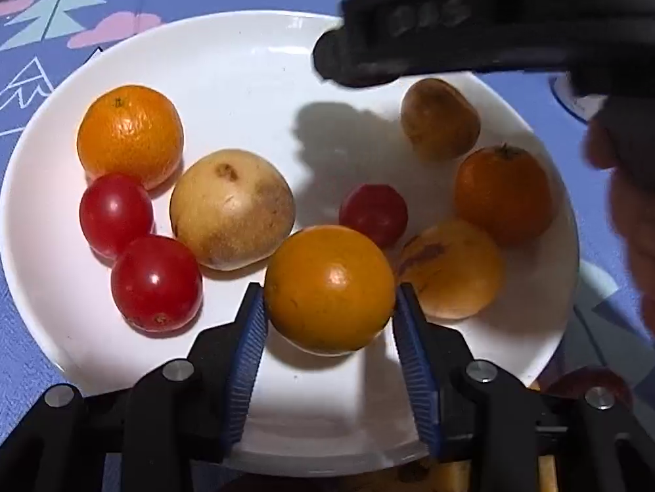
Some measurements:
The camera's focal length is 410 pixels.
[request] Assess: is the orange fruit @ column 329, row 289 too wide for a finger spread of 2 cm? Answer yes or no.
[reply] Yes.
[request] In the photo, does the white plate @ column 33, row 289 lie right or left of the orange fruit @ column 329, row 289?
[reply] Left.
